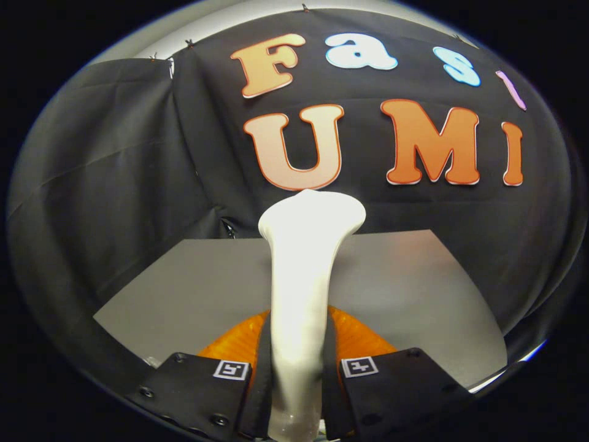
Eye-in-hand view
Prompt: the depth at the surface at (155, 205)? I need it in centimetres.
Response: 55.5 centimetres

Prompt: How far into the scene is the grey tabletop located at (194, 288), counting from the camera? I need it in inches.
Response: 10.0 inches

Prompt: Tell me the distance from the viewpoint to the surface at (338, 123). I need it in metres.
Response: 0.549 metres

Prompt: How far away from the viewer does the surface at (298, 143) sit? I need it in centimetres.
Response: 62.5 centimetres

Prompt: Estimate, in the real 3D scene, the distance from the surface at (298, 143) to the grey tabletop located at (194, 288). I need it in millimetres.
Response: 574 millimetres

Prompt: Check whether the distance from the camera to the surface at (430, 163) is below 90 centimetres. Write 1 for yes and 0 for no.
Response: 1

